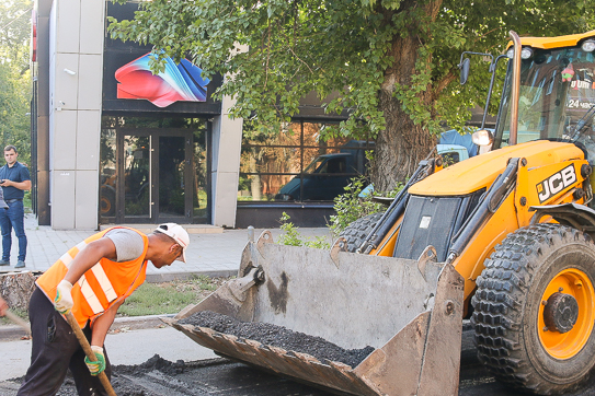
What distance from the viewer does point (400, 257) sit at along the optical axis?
263 inches

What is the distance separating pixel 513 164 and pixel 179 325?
2900 millimetres

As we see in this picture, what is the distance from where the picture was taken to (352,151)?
73.5 ft

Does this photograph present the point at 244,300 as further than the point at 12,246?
No

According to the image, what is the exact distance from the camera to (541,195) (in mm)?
6537

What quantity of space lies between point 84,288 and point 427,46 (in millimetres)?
7962

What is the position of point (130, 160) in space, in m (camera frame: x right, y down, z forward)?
(-4.16, -0.93, 21.02)

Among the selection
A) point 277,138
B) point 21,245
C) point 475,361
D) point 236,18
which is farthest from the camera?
point 277,138

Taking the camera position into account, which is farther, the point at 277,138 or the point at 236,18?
the point at 277,138

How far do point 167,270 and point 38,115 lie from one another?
11.4m

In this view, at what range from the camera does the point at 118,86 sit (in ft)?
65.8

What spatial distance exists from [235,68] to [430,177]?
5.42 metres

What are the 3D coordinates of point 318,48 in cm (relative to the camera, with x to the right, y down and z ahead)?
(30, -211, 1202)

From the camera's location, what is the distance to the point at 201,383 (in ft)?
21.2

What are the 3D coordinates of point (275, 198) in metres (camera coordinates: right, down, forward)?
(-0.58, 0.03, 22.11)

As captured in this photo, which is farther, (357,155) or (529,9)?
(357,155)

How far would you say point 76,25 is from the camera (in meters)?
19.5

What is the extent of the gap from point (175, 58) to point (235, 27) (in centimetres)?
161

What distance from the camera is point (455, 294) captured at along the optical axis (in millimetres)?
5471

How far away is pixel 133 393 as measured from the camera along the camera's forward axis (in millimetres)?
6063

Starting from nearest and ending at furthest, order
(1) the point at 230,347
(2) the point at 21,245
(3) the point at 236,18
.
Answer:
1. (1) the point at 230,347
2. (3) the point at 236,18
3. (2) the point at 21,245

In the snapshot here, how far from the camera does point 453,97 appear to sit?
12639mm

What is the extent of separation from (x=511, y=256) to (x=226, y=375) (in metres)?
2.47
